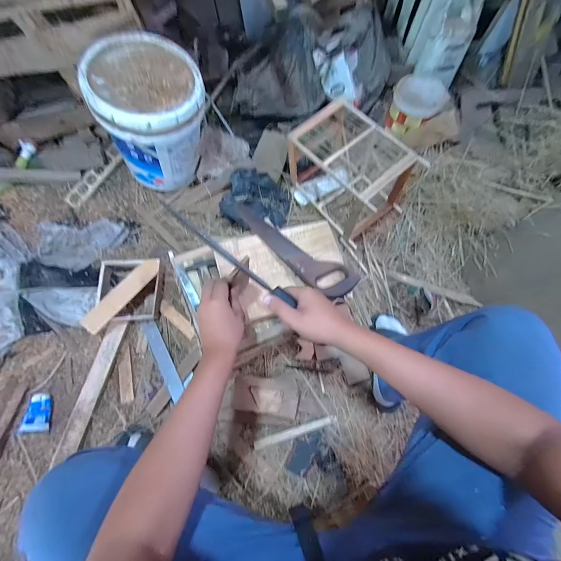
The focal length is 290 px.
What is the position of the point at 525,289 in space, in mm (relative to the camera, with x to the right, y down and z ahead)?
(726, 28, 850)

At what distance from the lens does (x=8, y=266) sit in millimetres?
791

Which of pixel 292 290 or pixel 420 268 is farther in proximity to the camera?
pixel 420 268

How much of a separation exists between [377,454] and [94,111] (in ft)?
3.89

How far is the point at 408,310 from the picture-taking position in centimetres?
94.7

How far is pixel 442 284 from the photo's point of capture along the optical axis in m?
0.95

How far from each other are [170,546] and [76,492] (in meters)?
0.14

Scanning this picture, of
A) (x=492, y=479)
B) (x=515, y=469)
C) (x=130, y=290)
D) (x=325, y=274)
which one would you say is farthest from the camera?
(x=130, y=290)

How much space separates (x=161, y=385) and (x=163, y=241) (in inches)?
18.15

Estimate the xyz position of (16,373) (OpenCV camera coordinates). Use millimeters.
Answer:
(-737, 259, 798)

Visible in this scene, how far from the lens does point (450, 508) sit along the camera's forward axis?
0.39 meters

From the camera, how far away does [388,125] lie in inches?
42.36

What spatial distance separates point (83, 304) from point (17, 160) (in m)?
0.61

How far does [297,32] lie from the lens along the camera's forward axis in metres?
1.01

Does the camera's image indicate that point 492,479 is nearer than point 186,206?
Yes

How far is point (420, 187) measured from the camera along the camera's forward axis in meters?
0.98

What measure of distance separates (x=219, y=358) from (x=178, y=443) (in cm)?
12.2

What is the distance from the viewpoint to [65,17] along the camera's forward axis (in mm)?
736

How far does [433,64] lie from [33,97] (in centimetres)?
142.8

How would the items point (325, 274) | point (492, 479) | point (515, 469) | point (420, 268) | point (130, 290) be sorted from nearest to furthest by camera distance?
point (515, 469) < point (492, 479) < point (325, 274) < point (130, 290) < point (420, 268)

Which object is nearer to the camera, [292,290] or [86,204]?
[292,290]

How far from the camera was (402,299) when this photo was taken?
0.97 meters

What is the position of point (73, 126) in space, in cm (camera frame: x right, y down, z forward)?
(-75.2, -56.0, 104.1)
